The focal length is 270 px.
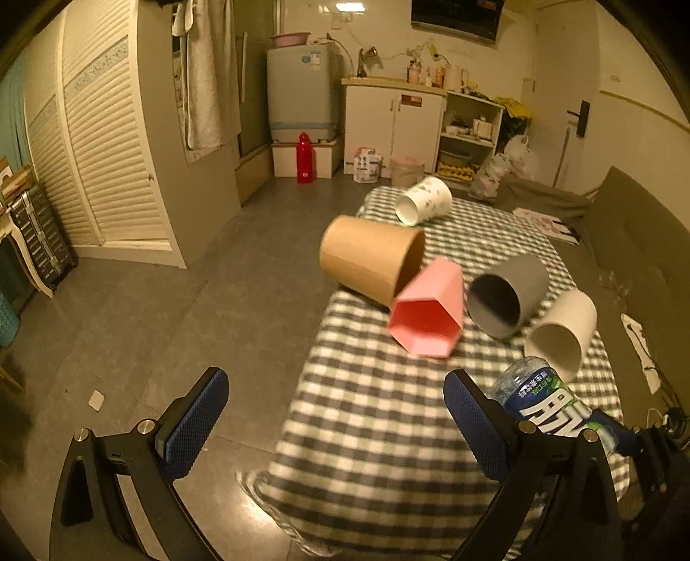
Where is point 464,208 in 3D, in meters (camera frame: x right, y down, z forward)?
(0.263, -0.177, 0.475)

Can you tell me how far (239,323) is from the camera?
0.90m

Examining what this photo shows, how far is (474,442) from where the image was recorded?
0.243 feet

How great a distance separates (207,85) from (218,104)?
133 millimetres

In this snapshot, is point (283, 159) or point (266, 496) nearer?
point (266, 496)

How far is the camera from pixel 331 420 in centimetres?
19.1

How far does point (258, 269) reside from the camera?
1.11 m

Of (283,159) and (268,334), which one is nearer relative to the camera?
(268,334)

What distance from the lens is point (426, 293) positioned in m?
0.21

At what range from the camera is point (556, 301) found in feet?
0.72

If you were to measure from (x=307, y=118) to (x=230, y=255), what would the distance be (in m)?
1.19

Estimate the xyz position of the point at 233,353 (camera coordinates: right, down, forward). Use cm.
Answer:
(-33.4, 19.2, 81.2)

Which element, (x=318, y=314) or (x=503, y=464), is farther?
(x=318, y=314)

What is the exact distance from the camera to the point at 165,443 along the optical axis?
0.186 feet

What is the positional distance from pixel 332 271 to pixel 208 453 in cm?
65.5

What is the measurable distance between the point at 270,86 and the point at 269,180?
2.489 ft

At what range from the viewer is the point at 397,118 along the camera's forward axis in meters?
1.57
